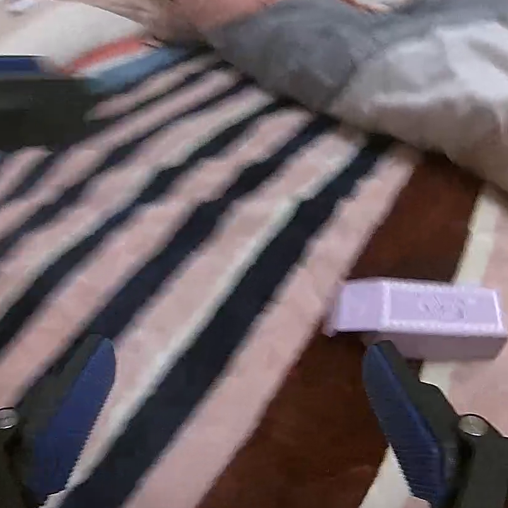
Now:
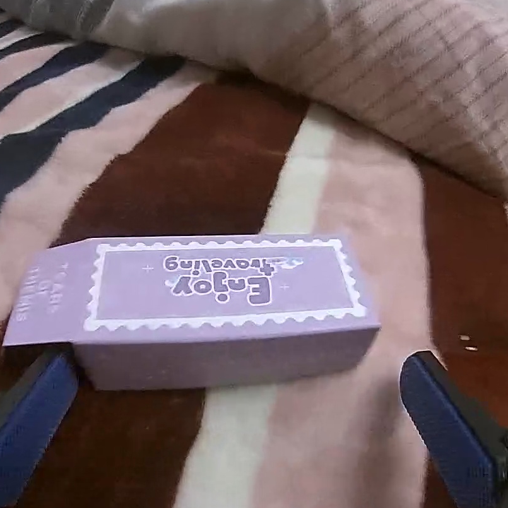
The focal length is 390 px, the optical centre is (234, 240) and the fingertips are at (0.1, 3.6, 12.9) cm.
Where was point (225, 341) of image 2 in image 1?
[443, 335]
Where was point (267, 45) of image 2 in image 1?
[459, 143]
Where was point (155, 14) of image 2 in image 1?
[381, 109]
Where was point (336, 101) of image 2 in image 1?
[501, 184]
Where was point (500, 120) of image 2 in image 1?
out of view
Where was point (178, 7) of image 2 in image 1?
[398, 107]
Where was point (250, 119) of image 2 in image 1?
[447, 198]
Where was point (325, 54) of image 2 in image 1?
[497, 154]
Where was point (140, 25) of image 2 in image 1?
[370, 115]
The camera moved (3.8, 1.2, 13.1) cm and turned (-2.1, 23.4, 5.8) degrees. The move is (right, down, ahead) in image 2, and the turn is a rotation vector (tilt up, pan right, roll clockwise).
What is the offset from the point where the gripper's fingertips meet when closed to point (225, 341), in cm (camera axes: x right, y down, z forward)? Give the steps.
Same point in image 1: (443, 335)
Lens distortion: too large to triangulate
Estimated depth ≈ 9.8 cm
Right of the camera = (x − centre x) × depth ÷ focal length = (225 − 234) × 9.8 ÷ 390 = -0.2 cm
Down from the camera = (y − centre y) × depth ÷ focal length = (341 − 240) × 9.8 ÷ 390 = 2.5 cm
From the fingertips = (right, down, depth) − fingertips = (-0.2, 2.5, 9.8) − (0.1, 3.6, 12.9) = (-0.3, -1.1, -3.1) cm
Between the fingers? no
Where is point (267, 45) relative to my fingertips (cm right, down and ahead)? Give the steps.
Same point in image 1: (459, 143)
Lens distortion: large, but it has little effect on this depth
With the camera's turn undone = (459, 143) rotated by (2.1, -23.4, -5.8) degrees = (270, 128)
Shift in y = 128 − 45 = 83 px
Pixels from centre = 128 − 240 = -112 px
Depth = (focal length × move down − pixels from centre × move ahead) ÷ shift = (390 × 1.2 − (-112) × 13.1) ÷ 83 = (468 − (-1467.2)) ÷ 83 = 1935.2 ÷ 83 = 23.3 cm
Right of the camera ≈ 2.2 cm
Down from the camera ≈ -12.8 cm
From the fingertips = (right, down, depth) − fingertips = (2.2, -12.8, 23.3) − (0.1, 3.6, 12.9) = (2.1, -16.4, 10.4) cm
Between the fingers? no
